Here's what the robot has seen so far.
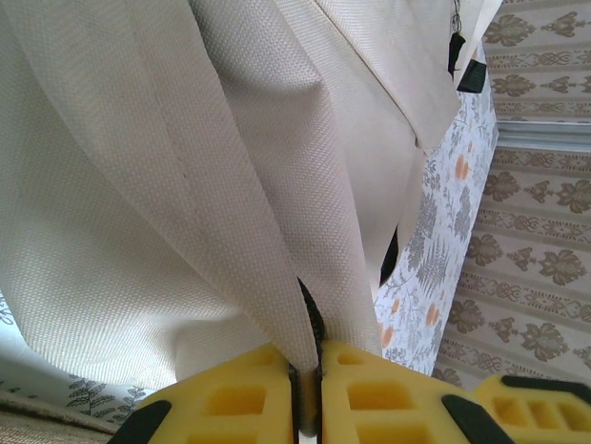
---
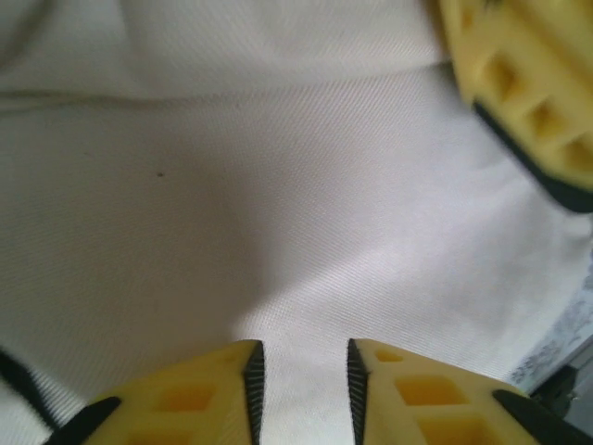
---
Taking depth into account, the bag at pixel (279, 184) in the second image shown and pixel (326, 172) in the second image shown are 0.014 m apart.
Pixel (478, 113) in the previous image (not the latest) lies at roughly 0.592 m from the camera.
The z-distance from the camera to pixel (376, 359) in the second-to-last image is 0.078 m.
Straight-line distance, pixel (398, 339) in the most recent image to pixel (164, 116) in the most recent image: 0.111 m.
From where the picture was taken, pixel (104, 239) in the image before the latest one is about 0.107 m away.
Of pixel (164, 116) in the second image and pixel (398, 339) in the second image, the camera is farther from pixel (398, 339) in the second image.
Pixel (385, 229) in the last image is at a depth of 0.117 m.
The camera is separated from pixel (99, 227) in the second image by 0.073 m.
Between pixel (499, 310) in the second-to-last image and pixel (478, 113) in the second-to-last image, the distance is 0.379 m.
